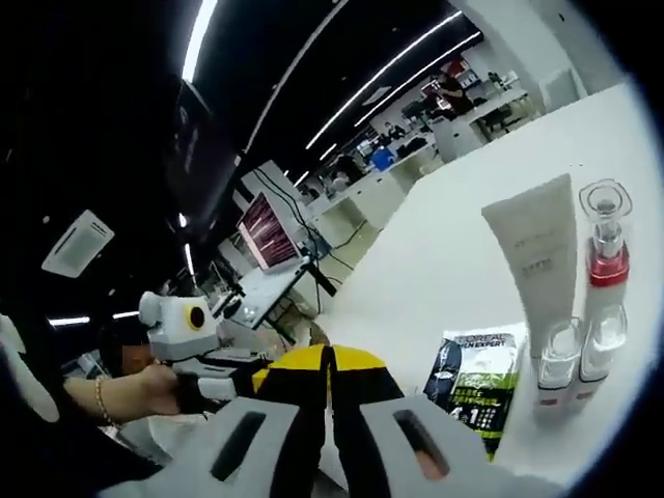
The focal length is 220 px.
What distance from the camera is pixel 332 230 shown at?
150.20 inches

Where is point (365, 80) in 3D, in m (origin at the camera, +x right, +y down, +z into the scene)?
(0.814, -3.762, 3.750)

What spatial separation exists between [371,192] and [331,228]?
46.44 inches

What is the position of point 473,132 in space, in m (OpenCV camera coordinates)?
(1.453, -1.184, 1.616)

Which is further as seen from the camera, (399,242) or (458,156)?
(458,156)

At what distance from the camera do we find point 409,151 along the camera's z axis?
2367 millimetres

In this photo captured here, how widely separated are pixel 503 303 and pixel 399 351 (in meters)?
0.17

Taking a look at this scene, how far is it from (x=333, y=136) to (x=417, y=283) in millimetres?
5665

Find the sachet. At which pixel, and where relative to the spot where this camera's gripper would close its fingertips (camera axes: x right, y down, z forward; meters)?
(485, 380), offset (0.155, 0.084, 0.031)

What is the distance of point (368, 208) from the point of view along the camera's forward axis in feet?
9.90

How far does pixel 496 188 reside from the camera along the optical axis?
437mm

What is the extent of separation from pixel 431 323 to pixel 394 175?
2.58 m

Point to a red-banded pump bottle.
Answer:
(602, 244)

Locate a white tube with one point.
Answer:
[534, 265]

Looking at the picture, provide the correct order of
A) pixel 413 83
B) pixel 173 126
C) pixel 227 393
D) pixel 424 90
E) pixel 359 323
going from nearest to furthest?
pixel 227 393
pixel 359 323
pixel 173 126
pixel 424 90
pixel 413 83

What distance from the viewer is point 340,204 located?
394.5 cm

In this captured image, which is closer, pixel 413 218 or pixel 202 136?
pixel 202 136

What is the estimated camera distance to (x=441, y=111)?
3.25 meters

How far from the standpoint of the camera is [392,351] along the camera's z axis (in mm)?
310

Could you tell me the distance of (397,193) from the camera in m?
2.61
